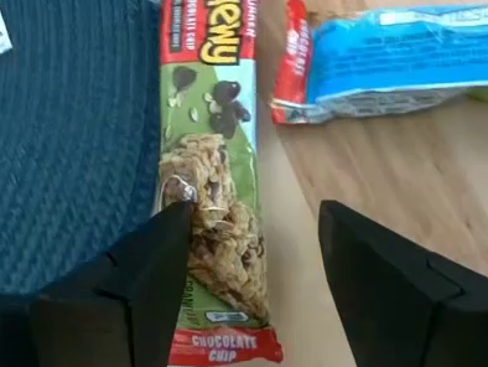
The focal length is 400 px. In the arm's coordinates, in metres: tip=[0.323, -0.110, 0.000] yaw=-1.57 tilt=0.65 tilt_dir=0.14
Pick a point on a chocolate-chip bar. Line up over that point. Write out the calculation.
Chocolate-chip bar: at (211, 160)
Where the gripper would land: (256, 221)
Offset right in the image: about -0.012 m
Offset up in the image: about 0.016 m
Image right, in the arm's axes = (cos(yaw), sin(yaw)) = (cos(-1.57), sin(-1.57)) = (0.001, -1.000)
Image up, in the arm's axes = (-sin(yaw), cos(yaw)) = (1.000, 0.001)
Move = offset right * image right + offset up * image up = -0.012 * (0.001, -1.000) + 0.016 * (1.000, 0.001) = (0.016, 0.012) m
New position = tip + move = (0.323, -0.110) + (0.016, 0.012) = (0.339, -0.098) m
Length of the move = sqrt(0.016^2 + 0.012^2) = 0.02000 m
Lined up before moving (within 0.02 m)? 0.02000 >= 0.02, so no
